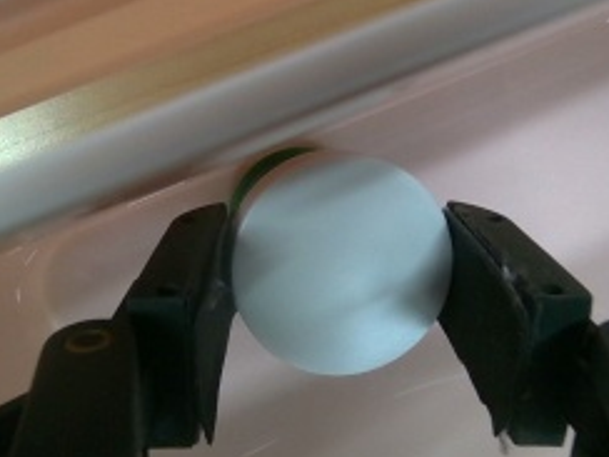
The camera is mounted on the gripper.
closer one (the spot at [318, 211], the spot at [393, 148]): the spot at [318, 211]
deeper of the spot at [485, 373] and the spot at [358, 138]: the spot at [358, 138]
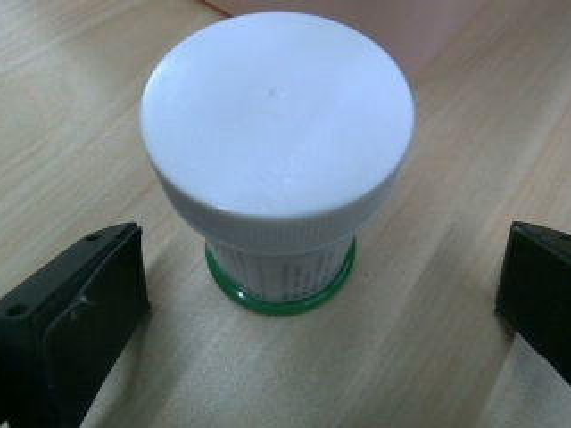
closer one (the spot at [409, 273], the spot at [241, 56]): the spot at [241, 56]
